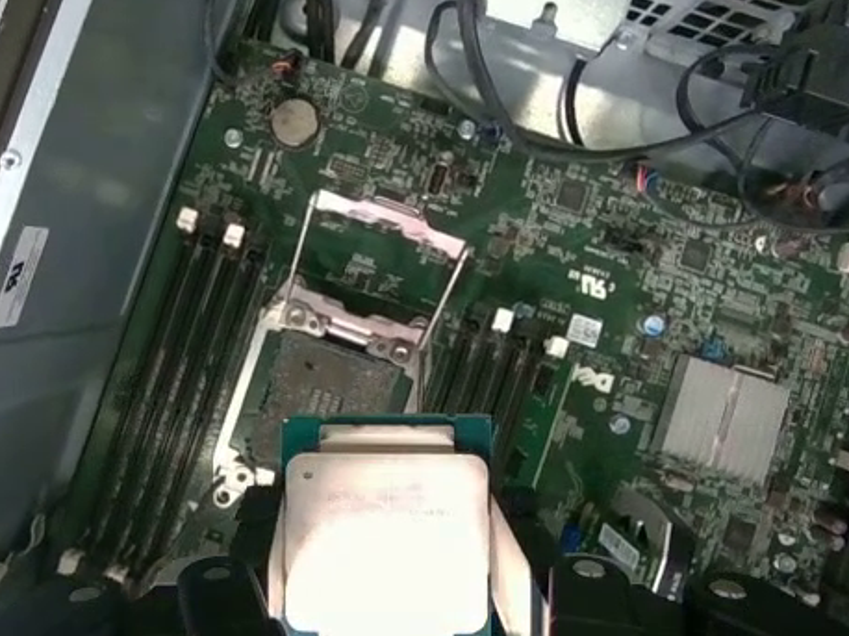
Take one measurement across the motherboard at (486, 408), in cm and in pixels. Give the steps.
Physical span ≈ 31.1 cm
Edges: (140, 292), (846, 530)
Apparent span = √((846 − 140)² + (530 − 292)²) = 745 px
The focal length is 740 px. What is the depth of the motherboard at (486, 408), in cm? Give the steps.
Distance = focal length × physical span ÷ apparent span = 740 × 31.1 ÷ 745 = 30.9 cm
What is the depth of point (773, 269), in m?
0.312
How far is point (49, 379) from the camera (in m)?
0.254
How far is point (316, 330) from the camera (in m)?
0.310
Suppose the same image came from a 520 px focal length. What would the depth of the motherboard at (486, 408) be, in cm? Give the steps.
Distance = focal length × physical span ÷ apparent span = 520 × 31.1 ÷ 745 = 21.7 cm
